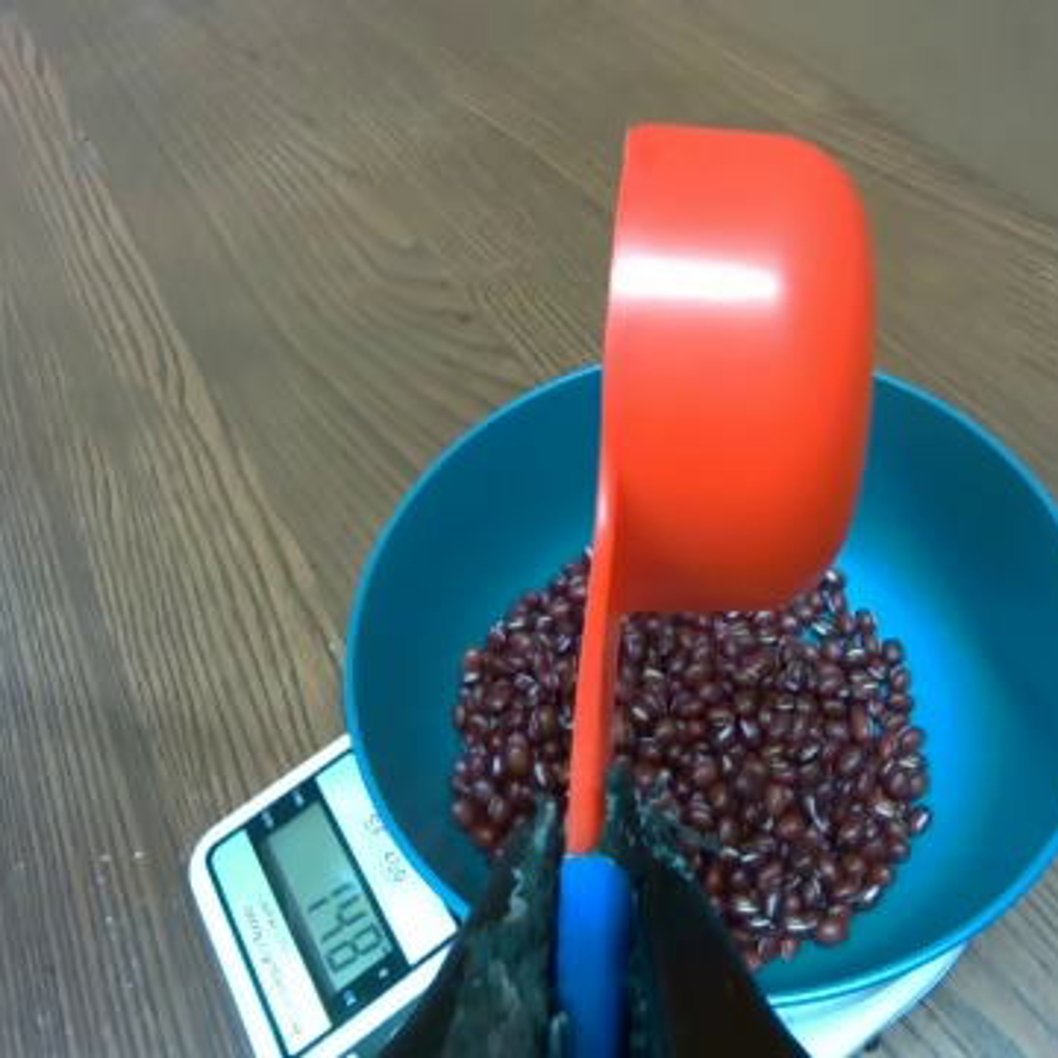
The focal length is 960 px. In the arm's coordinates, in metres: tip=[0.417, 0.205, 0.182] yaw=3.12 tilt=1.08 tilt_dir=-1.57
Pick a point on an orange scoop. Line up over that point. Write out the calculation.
Orange scoop: pixel (736, 333)
Going straight down, the gripper lands at: (618, 875)
Error right in the picture ≈ 0.013 m
Error up in the picture ≈ 0.046 m
Picture right, in the arm's axes = (cos(yaw), sin(yaw)) = (cos(3.12), sin(3.12)) = (-1.000, 0.022)
Picture up, in the arm's axes = (-sin(yaw), cos(yaw)) = (-0.022, -1.000)
Move = error right × picture right + error up × picture up = 0.013 × (-1.000, 0.022) + 0.046 × (-0.022, -1.000) = (-0.014, -0.046) m
Target = tip + move = (0.417, 0.205) + (-0.014, -0.046) = (0.403, 0.159) m
Length of the move = √((-0.014)² + (-0.046)²) = 0.048 m
Lined up already (within 0.02 m)? 0.048 ≥ 0.02, so no
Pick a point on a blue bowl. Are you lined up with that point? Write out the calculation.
Blue bowl: pixel (965, 559)
Going straight down, the gripper lands at: (618, 875)
Error right in the picture ≈ 0.084 m
Error up in the picture ≈ 0.117 m
Picture right, in the arm's axes = (cos(yaw), sin(yaw)) = (cos(3.12), sin(3.12)) = (-1.000, 0.022)
Picture up, in the arm's axes = (-sin(yaw), cos(yaw)) = (-0.022, -1.000)
Move = error right × picture right + error up × picture up = 0.084 × (-1.000, 0.022) + 0.117 × (-0.022, -1.000) = (-0.087, -0.115) m
Target = tip + move = (0.417, 0.205) + (-0.087, -0.115) = (0.330, 0.090) m
Length of the move = √((-0.087)² + (-0.115)²) = 0.144 m
Lined up (within 0.02 m)? 0.144 ≥ 0.02, so no
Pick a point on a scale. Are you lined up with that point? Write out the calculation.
Scale: pixel (330, 927)
Going straight down, the gripper lands at: (618, 875)
Error right in the picture ≈ -0.090 m
Error up in the picture ≈ 0.042 m (measured parallel to the ground, though from here the point appears below the landing spot)
Picture right, in the arm's axes = (cos(yaw), sin(yaw)) = (cos(3.12), sin(3.12)) = (-1.000, 0.022)
Picture up, in the arm's axes = (-sin(yaw), cos(yaw)) = (-0.022, -1.000)
Move = error right × picture right + error up × picture up = -0.090 × (-1.000, 0.022) + 0.042 × (-0.022, -1.000) = (0.089, -0.044) m
Target = tip + move = (0.417, 0.205) + (0.089, -0.044) = (0.506, 0.161) m
Length of the move = √(0.089² + (-0.044)²) = 0.099 m
Lined up (within 0.02 m)? 0.099 ≥ 0.02, so no
